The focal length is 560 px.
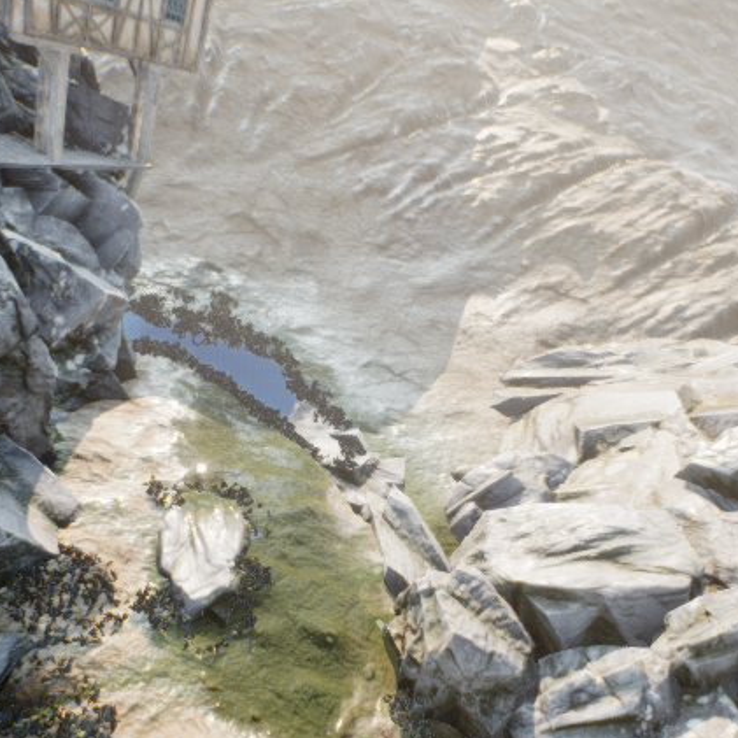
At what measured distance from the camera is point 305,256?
33.7m

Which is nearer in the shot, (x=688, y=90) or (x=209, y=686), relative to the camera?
(x=209, y=686)

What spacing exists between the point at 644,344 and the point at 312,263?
19.2 metres

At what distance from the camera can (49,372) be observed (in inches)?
500

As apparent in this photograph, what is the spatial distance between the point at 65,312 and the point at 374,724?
12.5 metres

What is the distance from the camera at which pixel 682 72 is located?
231 feet

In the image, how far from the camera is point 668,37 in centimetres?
7586

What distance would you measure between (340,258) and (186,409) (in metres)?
17.6

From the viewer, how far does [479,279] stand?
1389 inches

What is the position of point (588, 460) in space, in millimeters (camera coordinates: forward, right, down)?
(21043, 8399, 3590)

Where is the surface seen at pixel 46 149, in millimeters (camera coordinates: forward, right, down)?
(17059, -9139, -6051)

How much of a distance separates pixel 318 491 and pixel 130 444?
19.2 ft

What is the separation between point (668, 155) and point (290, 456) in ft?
159

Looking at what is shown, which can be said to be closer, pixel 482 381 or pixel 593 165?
pixel 482 381

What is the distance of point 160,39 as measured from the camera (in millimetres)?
17799

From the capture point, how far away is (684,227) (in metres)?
39.7

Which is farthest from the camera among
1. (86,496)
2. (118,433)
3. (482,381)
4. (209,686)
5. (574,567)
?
(482,381)

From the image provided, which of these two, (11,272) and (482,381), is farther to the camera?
(482,381)

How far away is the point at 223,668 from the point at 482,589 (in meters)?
6.57

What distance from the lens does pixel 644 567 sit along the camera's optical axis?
14571 millimetres

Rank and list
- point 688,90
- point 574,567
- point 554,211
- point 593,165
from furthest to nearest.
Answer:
point 688,90 → point 593,165 → point 554,211 → point 574,567

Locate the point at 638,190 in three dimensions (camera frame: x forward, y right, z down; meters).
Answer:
(42.39, 19.64, -12.64)

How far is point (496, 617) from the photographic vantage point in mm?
13355
